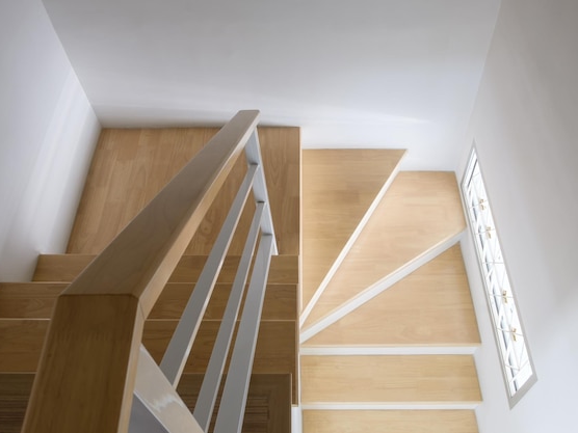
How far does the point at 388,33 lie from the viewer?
307cm

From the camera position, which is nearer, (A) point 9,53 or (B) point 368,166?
(A) point 9,53

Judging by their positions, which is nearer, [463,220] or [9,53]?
[9,53]

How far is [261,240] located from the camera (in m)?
2.30

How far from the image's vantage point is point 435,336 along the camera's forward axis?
3303mm

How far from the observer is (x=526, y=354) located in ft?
8.82

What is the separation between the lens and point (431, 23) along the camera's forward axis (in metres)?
3.00

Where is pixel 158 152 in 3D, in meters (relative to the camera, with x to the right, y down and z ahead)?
(-0.89, -0.44, 3.72)

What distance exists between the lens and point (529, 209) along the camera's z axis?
2519 mm

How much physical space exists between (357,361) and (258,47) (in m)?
1.95

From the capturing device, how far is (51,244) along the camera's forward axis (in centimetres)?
319

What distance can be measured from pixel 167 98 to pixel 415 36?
1570 millimetres

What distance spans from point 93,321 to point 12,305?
2.32 metres

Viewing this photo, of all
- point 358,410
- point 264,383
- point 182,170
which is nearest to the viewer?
point 182,170

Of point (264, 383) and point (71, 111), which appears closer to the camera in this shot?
point (264, 383)

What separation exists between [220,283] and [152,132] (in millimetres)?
1890

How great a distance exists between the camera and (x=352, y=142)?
12.9 ft

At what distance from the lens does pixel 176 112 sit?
12.0ft

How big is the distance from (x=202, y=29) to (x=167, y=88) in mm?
531

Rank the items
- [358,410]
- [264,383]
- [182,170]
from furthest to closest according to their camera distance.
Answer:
[358,410]
[264,383]
[182,170]

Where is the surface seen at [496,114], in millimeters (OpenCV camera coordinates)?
(1130, -555, 3014)

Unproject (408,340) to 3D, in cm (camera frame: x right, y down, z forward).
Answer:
(71, 73, 328)

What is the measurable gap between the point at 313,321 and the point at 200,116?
1563 mm
